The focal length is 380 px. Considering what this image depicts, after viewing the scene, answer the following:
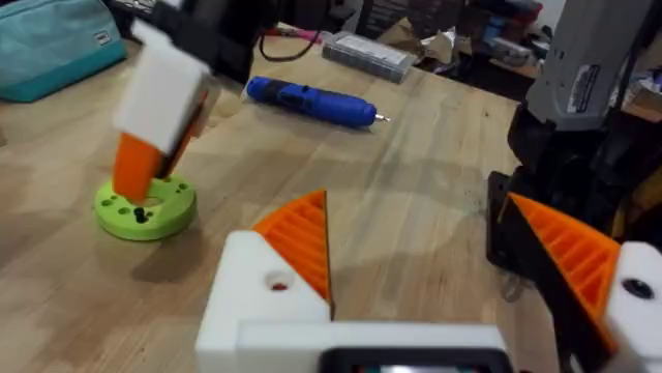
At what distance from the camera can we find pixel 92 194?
37.6 centimetres

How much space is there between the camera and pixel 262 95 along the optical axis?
58.9 cm

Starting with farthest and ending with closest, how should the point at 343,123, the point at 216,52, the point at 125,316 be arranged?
the point at 343,123 → the point at 125,316 → the point at 216,52

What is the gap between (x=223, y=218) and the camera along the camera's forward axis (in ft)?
1.272

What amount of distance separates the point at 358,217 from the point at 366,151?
0.495ft

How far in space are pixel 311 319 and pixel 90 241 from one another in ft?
1.012

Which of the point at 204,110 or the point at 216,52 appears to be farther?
the point at 204,110

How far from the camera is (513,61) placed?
180.6cm

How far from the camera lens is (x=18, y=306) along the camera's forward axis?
0.274 meters

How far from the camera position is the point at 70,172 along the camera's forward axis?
39.3 cm

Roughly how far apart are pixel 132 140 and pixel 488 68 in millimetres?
1905

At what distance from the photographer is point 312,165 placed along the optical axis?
0.499 metres

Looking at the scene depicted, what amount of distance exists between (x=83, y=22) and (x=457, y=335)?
66.0 cm

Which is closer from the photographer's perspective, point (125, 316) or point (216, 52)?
point (216, 52)

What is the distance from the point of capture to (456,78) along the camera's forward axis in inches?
64.90

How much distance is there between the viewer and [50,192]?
1.204 feet

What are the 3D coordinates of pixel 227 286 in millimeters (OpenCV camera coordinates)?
(-30, 29, 112)

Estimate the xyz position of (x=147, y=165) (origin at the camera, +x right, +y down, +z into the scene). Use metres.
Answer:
(-0.114, -0.016, 0.238)

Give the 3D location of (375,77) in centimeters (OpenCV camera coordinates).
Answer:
(10.3, -24.2, 80.6)

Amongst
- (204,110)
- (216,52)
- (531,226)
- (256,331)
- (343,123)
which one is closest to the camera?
(256,331)

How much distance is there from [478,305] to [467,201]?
17.4 cm

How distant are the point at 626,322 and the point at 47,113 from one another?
577mm

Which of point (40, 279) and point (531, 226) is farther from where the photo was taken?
point (40, 279)
